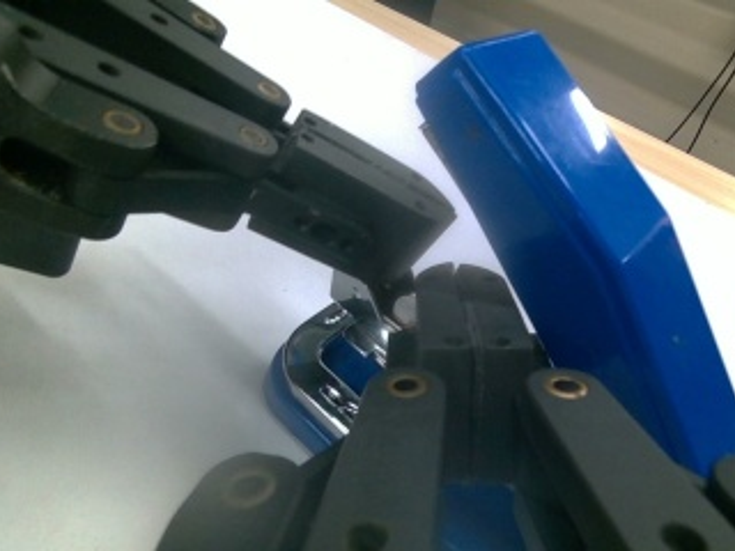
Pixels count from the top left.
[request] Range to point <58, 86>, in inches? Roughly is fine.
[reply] It's 3 in away.
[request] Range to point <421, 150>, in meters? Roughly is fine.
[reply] Maybe 0.24 m.
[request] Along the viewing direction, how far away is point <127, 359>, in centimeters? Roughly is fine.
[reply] About 14 cm from the camera.
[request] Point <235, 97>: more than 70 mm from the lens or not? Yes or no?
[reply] yes
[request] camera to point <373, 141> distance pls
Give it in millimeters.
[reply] Estimated at 243 mm.
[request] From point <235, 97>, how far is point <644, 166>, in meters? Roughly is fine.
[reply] About 0.29 m, straight-line.
